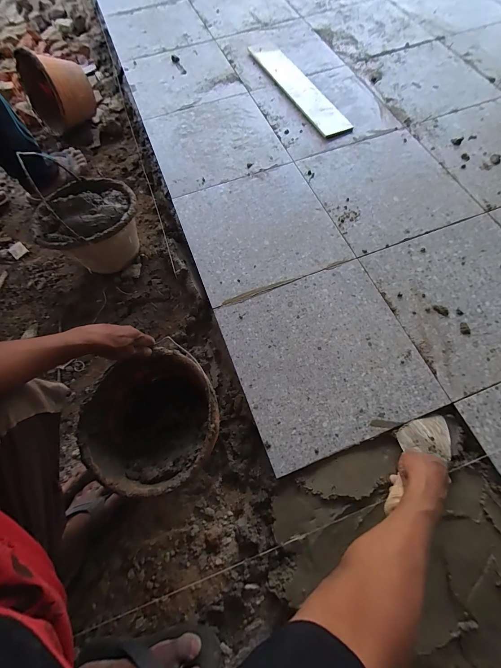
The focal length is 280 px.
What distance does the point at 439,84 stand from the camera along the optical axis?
1.000 metres

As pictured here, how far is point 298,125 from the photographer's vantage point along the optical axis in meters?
0.950

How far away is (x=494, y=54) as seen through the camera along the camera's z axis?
41.88 inches

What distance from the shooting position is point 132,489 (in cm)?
48.2

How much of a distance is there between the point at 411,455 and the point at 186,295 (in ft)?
2.039

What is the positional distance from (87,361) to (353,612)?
2.369 feet

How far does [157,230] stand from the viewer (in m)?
0.897

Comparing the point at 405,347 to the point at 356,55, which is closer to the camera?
the point at 405,347

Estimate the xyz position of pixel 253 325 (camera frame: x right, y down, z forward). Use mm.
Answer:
(7, -21, 672)

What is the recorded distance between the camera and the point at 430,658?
1.484 ft

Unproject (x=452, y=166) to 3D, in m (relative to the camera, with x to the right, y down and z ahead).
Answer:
(0.613, -0.510, 0.850)

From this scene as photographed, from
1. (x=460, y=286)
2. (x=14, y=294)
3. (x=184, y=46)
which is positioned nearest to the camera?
(x=460, y=286)

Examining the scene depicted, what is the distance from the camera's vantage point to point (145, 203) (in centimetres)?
95.4

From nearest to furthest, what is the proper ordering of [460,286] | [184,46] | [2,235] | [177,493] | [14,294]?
[177,493], [460,286], [14,294], [2,235], [184,46]

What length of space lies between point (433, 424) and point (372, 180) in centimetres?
70.4

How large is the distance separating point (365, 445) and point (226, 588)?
373 millimetres

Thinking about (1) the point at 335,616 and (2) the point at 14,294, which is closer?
(1) the point at 335,616

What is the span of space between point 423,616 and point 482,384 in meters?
0.443

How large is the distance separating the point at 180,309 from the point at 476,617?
0.838m

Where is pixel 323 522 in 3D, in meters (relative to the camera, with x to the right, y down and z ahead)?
(0.135, 0.349, 0.518)

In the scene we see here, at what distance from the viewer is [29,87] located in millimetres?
1118

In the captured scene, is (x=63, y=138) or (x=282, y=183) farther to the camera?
(x=63, y=138)

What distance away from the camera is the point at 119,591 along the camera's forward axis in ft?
1.740
